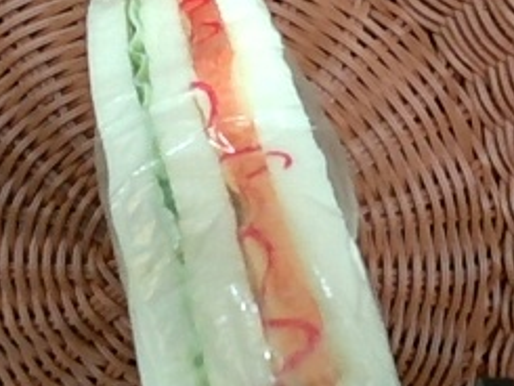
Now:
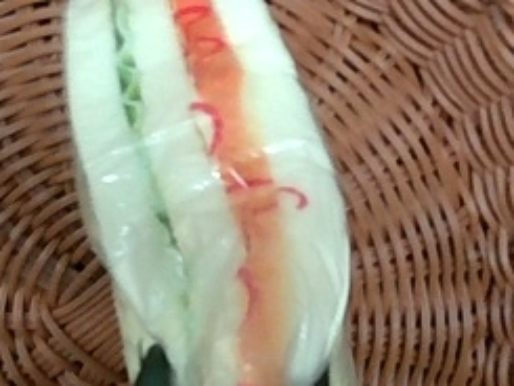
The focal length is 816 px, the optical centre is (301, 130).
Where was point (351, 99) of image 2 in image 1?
[371, 64]
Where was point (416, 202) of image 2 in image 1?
[433, 156]
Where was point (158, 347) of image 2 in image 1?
moved
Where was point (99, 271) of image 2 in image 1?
hidden
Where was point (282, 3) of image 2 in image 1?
out of view
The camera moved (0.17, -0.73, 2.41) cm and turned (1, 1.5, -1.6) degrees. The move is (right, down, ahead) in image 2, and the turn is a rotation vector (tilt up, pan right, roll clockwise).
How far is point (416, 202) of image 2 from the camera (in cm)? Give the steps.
In image 1: (433, 156)
Lens distortion: small
Without the rotation = (433, 156) rotated by (-1, -1.5, 1.6) degrees = (410, 174)
Disparity in y = 174 − 202 = -28 px
Pixels from centre = 174 − 130 = 44 px
Depth = (focal length × move down − pixels from centre × move ahead) / disparity = (816 × (-0.73) − 44 × 2.41) / (-28) = (-595.68 − 106.04) / (-28) = -701.72 / (-28) = 25.1 cm
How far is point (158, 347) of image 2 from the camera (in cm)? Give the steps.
In image 1: it moved, so can't triangulate
Depth ≈ 14.8 cm
